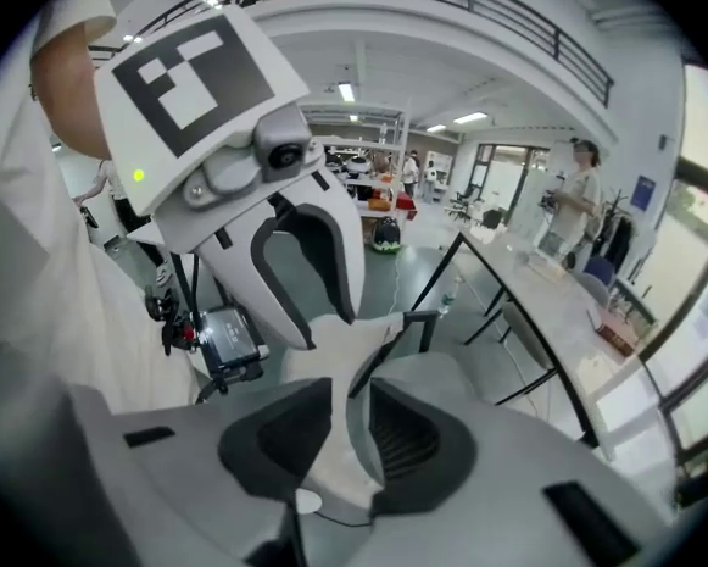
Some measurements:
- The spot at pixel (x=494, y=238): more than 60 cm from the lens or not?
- Yes.
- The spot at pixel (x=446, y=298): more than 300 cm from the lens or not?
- No.
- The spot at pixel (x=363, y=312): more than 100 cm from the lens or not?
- Yes.
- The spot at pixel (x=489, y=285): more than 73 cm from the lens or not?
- Yes.
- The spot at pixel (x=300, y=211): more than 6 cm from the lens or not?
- Yes.
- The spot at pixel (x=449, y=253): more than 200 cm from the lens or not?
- No.
